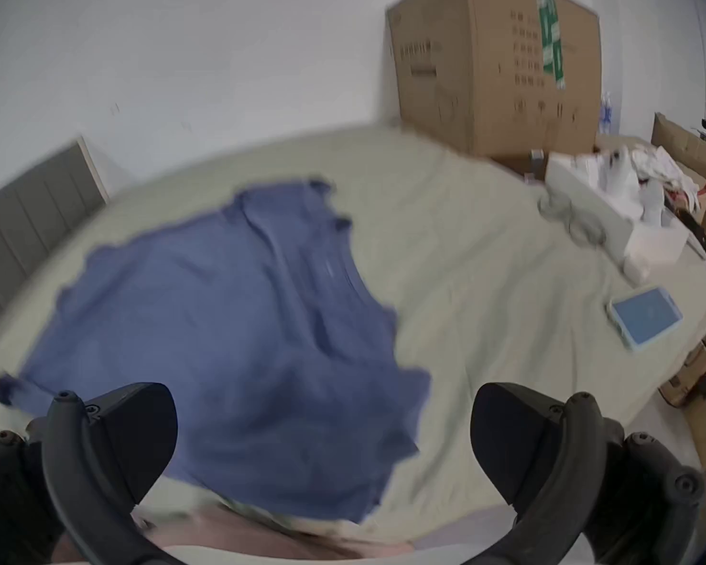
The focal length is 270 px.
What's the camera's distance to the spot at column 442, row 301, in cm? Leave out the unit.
28.5
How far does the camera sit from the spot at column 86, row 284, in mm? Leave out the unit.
360
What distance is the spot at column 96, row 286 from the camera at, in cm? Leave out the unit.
35.2
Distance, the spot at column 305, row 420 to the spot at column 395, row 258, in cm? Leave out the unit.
21.9
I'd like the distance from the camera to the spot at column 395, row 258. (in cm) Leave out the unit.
34.3
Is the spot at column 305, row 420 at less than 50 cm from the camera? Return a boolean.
true
